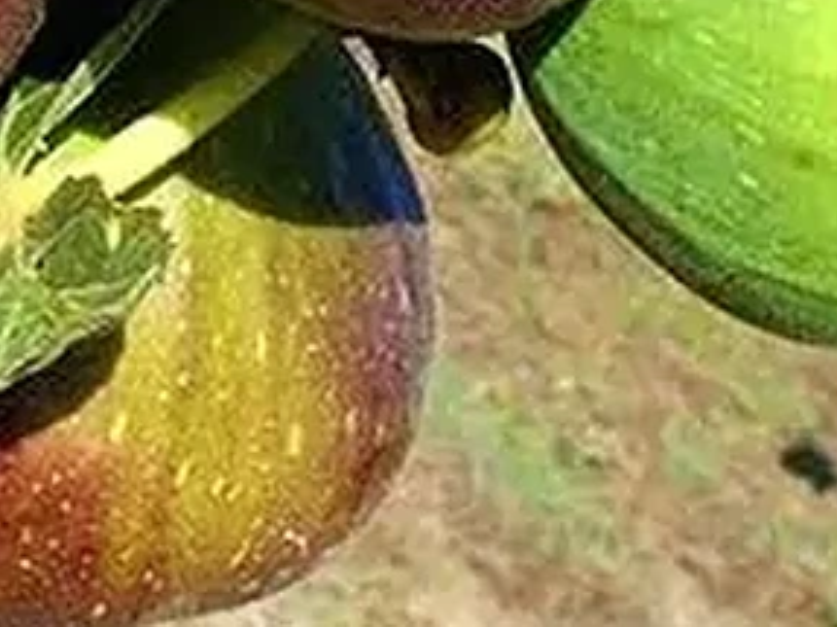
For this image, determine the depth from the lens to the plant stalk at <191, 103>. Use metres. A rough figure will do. 0.40 metres
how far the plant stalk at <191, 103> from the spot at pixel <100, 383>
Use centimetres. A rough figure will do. 2 centimetres
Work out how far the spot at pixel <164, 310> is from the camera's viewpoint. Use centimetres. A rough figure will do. 41 centimetres
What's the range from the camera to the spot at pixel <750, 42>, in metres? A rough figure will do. 0.40 metres
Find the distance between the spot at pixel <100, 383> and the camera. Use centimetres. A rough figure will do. 41 centimetres
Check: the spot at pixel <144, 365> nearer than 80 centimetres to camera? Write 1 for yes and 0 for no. 1
